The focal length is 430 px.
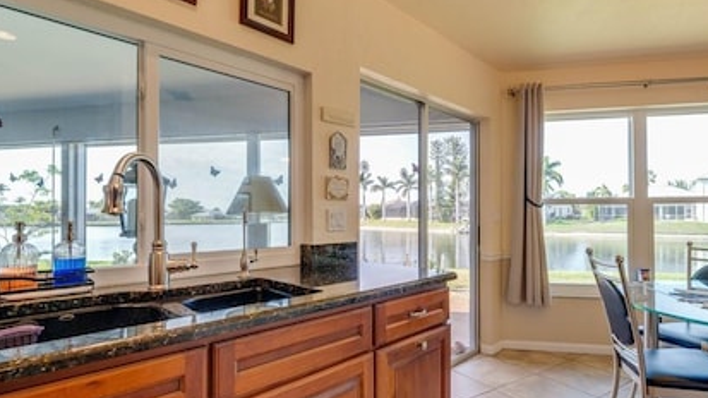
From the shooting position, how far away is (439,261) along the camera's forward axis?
3318 millimetres

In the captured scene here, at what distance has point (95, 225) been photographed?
1640 millimetres

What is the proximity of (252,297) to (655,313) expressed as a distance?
1703 mm

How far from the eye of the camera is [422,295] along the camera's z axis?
1.67 m

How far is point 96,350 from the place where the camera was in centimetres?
88

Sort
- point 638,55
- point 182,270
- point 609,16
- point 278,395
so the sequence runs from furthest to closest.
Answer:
point 638,55 > point 609,16 > point 182,270 > point 278,395

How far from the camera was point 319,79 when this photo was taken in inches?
87.7

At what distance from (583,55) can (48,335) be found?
12.1 ft

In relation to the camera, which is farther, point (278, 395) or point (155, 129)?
point (155, 129)

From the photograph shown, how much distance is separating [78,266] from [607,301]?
2.27m

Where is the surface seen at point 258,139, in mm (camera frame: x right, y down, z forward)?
(-436, -273, 2113)

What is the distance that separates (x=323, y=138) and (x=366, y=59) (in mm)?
579

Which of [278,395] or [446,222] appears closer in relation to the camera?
[278,395]

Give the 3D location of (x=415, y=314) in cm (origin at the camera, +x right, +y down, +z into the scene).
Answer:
(25, 46, 163)

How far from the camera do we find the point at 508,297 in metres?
3.55

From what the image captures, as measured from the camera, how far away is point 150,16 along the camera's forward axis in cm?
166

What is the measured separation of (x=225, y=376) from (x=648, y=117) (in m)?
3.80

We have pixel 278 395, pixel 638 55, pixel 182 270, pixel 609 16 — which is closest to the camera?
pixel 278 395

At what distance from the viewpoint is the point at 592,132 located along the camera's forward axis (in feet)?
11.6

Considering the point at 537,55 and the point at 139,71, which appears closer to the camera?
the point at 139,71

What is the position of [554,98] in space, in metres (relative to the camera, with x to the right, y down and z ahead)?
(1.74, -0.86, 3.55)

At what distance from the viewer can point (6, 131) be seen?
1.49 meters

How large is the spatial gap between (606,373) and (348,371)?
100 inches
